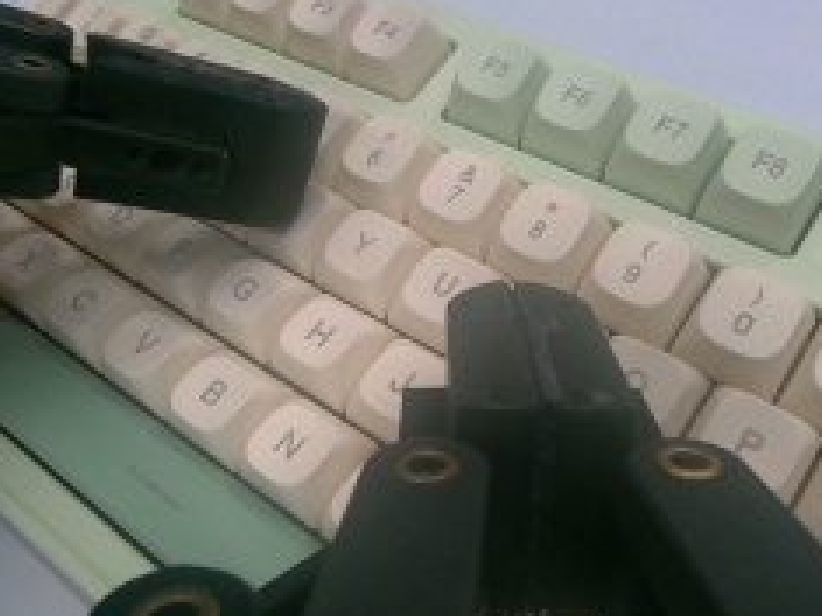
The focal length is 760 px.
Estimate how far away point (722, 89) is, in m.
0.194
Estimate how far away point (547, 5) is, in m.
0.221
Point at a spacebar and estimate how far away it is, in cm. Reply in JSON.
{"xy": [166, 495], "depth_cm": 12.5}
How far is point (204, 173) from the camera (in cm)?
12.5
